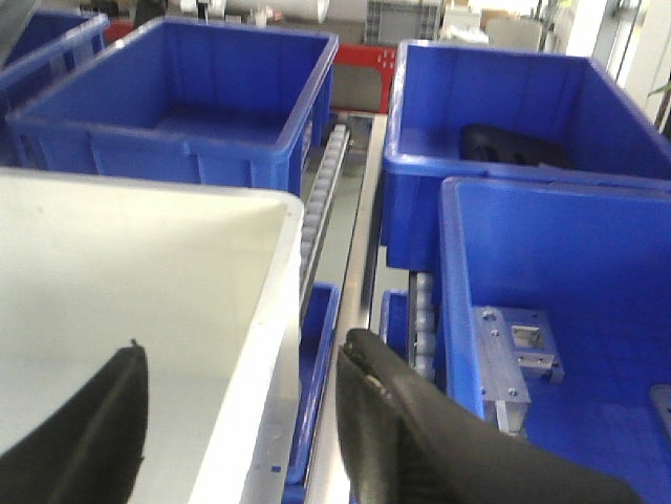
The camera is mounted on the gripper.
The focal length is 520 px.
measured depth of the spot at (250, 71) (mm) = 904
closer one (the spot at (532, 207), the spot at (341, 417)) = spot at (341, 417)
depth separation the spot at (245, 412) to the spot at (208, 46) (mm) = 646
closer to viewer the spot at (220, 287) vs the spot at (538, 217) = spot at (220, 287)
